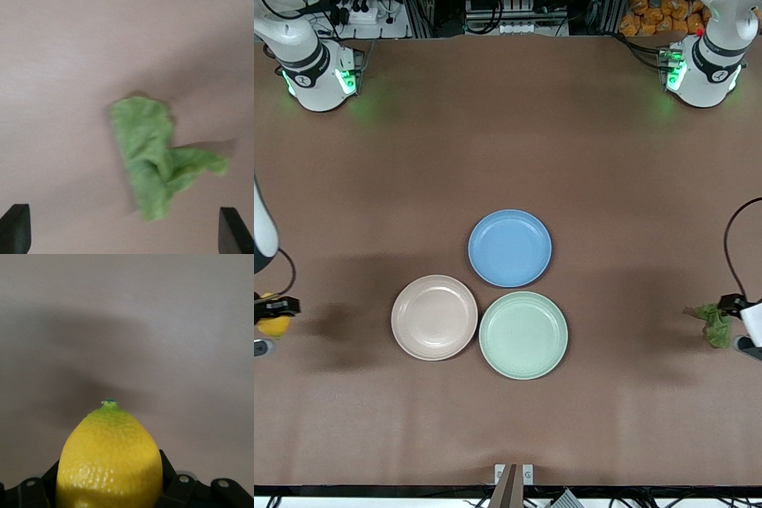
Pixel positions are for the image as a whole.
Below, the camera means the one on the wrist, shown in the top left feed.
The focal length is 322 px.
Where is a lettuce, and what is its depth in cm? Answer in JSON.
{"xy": [155, 160], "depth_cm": 27.0}
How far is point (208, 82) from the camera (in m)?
0.264
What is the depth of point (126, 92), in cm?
26.5
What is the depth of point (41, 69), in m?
0.258
